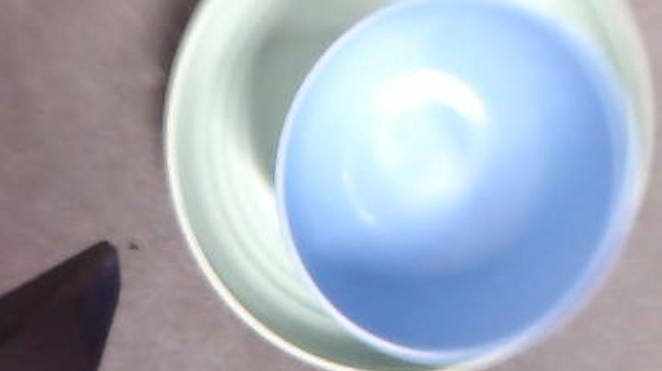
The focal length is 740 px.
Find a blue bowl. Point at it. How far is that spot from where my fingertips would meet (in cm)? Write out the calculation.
Where the fingertips would meet: pixel (404, 258), depth ≈ 12.3 cm
Blue bowl: pixel (457, 160), depth ≈ 32.9 cm
Forward = object depth − fingertip depth = 32.9 − 12.3 = 20.6 cm
Right of the fingertips ≈ 2.5 cm
Down from the fingertips ≈ 0.6 cm
Straight-line distance = √(forward² + right² + down²) = √(20.6² + 2.5² + 0.6²) = 20.8 cm
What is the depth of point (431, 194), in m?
0.326
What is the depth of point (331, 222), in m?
0.295
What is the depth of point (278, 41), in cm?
30.9
